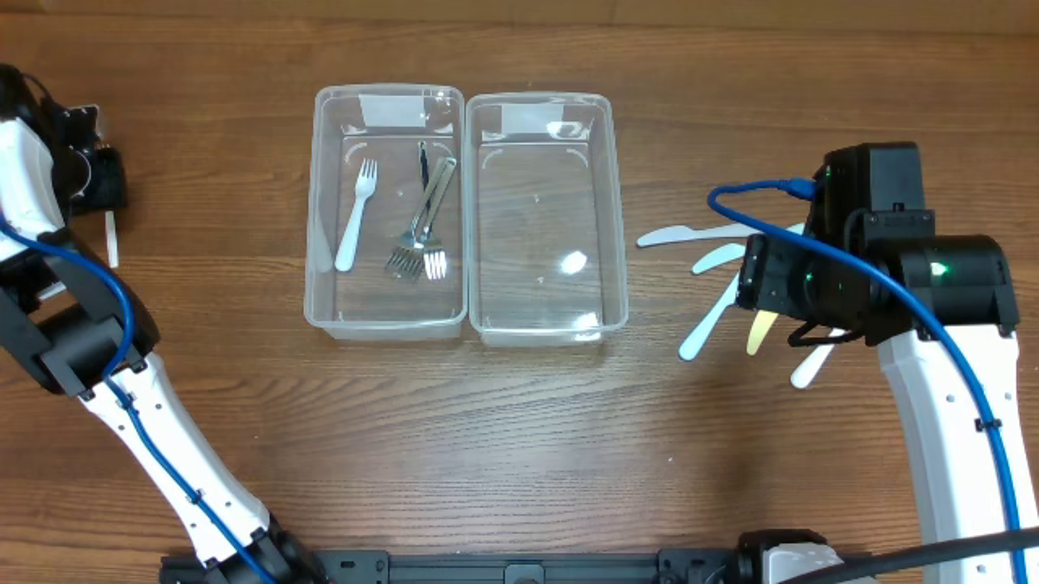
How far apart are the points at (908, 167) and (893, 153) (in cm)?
1.4
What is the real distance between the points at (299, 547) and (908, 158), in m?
0.624
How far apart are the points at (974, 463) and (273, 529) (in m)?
0.579
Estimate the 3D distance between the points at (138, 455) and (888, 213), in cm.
62.4
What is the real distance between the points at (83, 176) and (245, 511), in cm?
43.8
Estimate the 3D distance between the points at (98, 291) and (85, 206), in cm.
33.3
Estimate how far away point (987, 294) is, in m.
0.443
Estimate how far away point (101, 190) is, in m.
0.866
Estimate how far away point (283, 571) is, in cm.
67.9
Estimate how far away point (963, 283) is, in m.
0.445
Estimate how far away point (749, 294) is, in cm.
65.4
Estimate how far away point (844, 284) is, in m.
0.487
